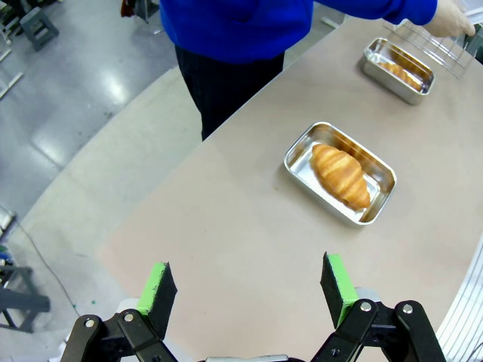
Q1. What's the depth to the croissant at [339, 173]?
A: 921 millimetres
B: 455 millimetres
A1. B

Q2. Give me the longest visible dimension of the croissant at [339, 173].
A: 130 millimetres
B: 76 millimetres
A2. A

